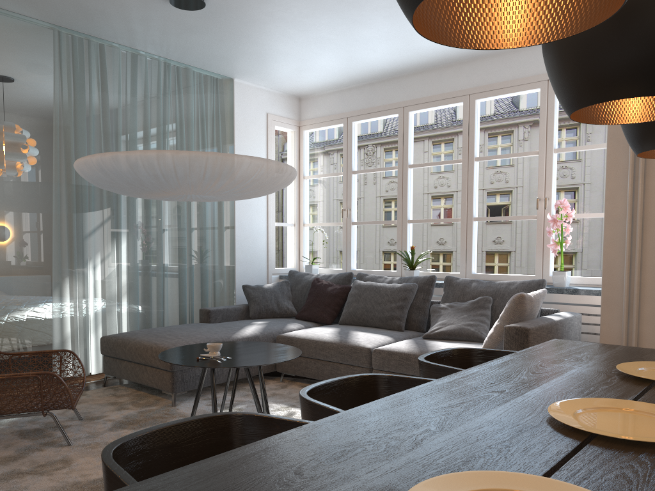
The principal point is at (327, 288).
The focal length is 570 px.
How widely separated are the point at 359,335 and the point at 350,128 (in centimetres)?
254

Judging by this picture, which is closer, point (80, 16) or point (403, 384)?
point (403, 384)

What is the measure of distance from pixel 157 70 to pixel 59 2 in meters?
1.13

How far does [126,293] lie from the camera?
484 centimetres

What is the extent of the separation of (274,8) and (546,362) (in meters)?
3.17

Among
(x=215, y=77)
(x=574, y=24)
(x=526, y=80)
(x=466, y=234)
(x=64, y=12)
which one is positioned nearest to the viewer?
(x=574, y=24)

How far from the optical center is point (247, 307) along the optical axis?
542cm

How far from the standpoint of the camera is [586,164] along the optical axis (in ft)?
177

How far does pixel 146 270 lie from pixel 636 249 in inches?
149

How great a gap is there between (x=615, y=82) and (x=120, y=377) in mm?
3991

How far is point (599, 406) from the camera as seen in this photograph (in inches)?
58.0

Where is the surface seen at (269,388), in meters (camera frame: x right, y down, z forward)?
(-0.45, 0.78, 4.40)

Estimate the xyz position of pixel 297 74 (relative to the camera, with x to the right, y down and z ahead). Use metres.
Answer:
(-0.29, -2.07, 5.49)

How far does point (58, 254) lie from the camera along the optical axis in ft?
14.4

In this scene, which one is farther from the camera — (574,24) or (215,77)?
(215,77)

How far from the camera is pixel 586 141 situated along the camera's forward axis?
2124 inches

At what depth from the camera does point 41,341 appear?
4.32 meters

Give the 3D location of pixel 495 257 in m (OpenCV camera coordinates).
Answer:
(17.82, -3.19, 60.02)

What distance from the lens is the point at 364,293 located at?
490 cm

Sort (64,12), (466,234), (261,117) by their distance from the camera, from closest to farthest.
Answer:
(64,12), (466,234), (261,117)

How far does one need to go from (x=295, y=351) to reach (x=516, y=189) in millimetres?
59444

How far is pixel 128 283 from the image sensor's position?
15.9 feet

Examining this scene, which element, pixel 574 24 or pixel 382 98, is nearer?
pixel 574 24
